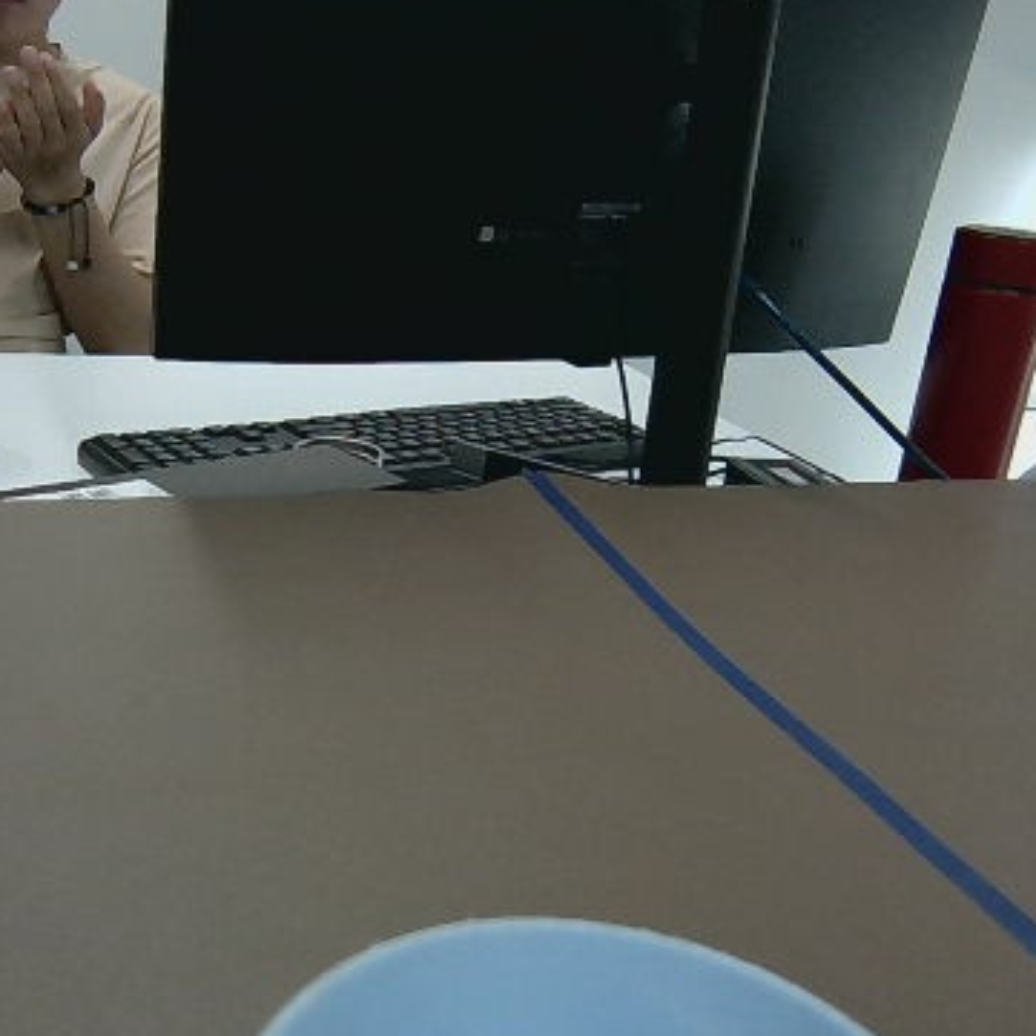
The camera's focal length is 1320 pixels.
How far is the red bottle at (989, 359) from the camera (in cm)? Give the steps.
True size ≈ 6.2 cm
Edges: (927, 345), (1033, 370)
Size in pixels = √((1033 - 927)² + (370 - 345)²) = 109 px
Depth = focal length × true size / size in pixels = 1320 × 6.2 / 109 = 75.1 cm
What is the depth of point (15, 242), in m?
1.375
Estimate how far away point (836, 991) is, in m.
0.307
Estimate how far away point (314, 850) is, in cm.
34.0
